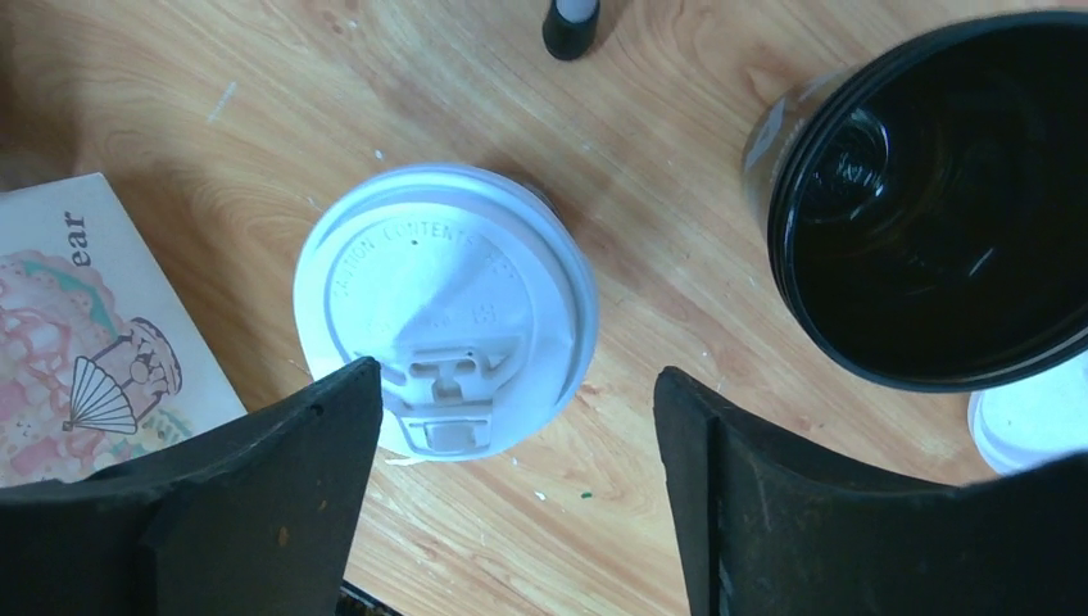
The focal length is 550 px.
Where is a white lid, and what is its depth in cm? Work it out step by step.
Position in the image: (447, 289)
Opposite edges: (341, 200), (553, 416)
Size in the image = sqrt((553 - 341)**2 + (416 - 200)**2) = 303 px
Real size ~ 8.4 cm
Distance = focal length * real size / size in the image = 550 * 8.4 / 303 = 15.2 cm
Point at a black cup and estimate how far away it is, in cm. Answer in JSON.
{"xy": [916, 159], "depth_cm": 19.7}
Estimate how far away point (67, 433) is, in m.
0.218
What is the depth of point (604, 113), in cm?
22.3
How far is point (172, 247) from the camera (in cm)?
26.5
